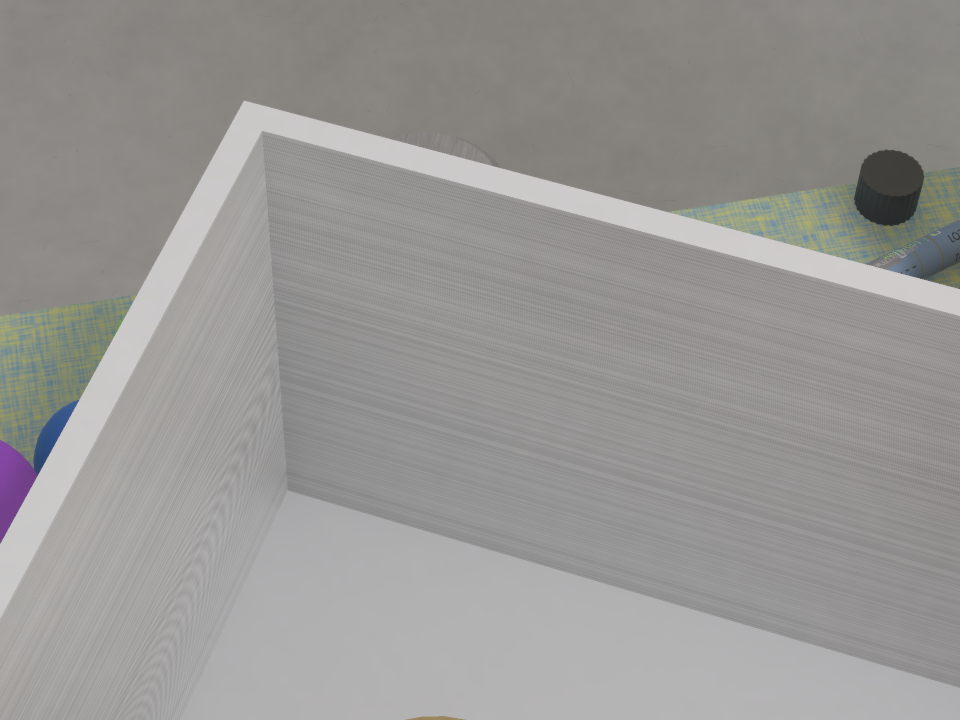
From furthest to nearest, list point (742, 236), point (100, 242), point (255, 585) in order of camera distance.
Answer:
point (100, 242)
point (255, 585)
point (742, 236)

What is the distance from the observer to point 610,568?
937mm

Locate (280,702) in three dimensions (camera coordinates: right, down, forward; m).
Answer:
(-0.078, 0.133, 0.910)

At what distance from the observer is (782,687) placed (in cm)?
92.0

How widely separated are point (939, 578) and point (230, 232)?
294 mm

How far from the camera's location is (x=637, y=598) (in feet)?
3.095

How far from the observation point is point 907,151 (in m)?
2.061

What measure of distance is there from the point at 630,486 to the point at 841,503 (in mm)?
83

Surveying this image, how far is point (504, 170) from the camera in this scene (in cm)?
79.1

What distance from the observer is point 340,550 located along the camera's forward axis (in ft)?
3.129

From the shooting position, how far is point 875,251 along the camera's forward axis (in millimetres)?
1063

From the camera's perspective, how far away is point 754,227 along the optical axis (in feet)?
3.509

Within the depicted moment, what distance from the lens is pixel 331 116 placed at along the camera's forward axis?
2.070 m

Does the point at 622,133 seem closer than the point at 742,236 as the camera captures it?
No

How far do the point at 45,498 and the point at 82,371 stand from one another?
31.0 centimetres

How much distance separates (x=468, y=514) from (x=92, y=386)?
0.806 feet

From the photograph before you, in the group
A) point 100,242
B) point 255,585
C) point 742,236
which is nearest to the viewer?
point 742,236

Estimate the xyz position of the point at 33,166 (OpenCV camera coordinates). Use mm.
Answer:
(-386, -167, 2025)

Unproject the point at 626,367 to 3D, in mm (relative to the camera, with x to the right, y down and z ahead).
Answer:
(52, 3, 834)

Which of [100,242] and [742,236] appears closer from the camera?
[742,236]

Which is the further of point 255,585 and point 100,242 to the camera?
point 100,242

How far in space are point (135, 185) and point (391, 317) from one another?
1195 mm

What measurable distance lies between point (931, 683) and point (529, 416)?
197mm
